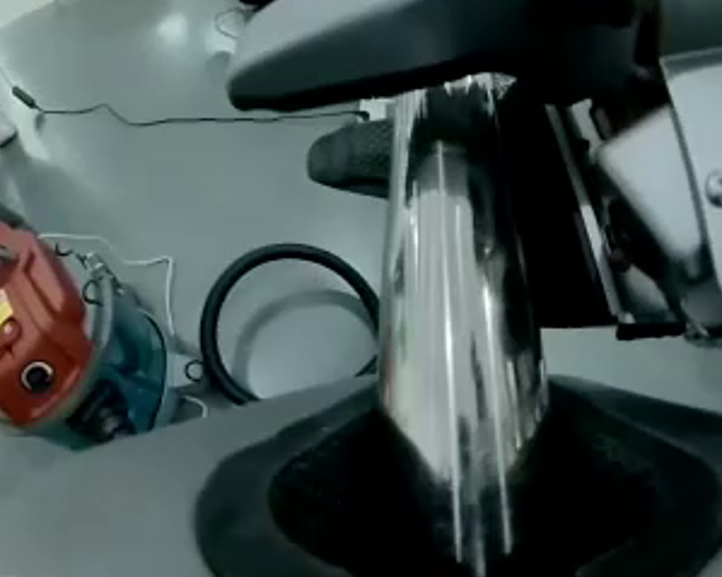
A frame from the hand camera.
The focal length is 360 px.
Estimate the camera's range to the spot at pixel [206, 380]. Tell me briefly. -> Depth: 2.5 feet.
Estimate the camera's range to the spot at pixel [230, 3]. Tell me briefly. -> Depth: 5.7 feet.
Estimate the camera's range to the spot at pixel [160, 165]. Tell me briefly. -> Depth: 3.7 feet.
